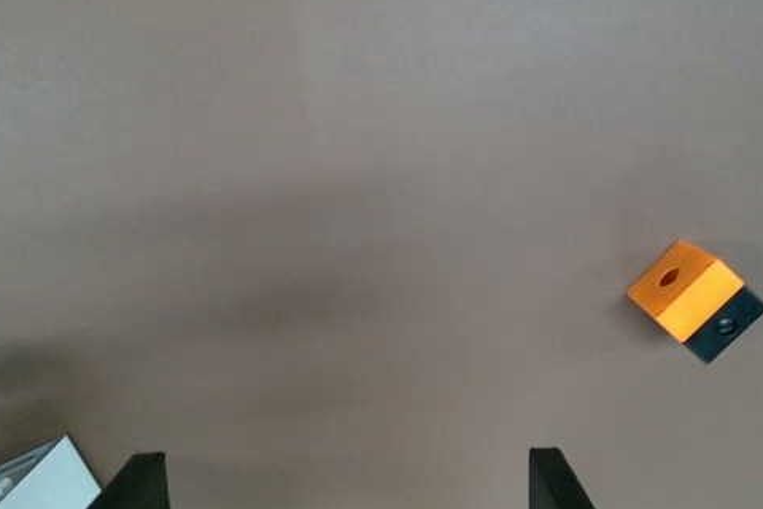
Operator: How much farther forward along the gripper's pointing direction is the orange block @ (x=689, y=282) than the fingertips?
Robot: 35 cm.
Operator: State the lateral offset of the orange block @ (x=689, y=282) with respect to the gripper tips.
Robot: Right 27 cm.
